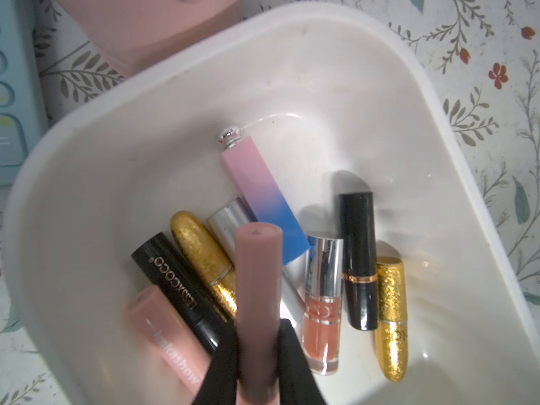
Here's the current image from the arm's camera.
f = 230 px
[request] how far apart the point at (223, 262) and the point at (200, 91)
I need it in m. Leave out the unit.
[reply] 0.079
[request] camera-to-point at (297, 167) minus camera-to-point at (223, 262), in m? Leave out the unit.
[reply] 0.022
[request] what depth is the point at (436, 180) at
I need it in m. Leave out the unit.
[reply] 0.102
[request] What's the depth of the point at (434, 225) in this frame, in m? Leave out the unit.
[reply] 0.114
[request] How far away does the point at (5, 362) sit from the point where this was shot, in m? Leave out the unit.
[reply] 0.119
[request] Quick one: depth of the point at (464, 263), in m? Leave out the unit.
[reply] 0.110
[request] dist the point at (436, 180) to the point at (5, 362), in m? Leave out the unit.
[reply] 0.241
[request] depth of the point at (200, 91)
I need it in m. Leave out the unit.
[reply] 0.092
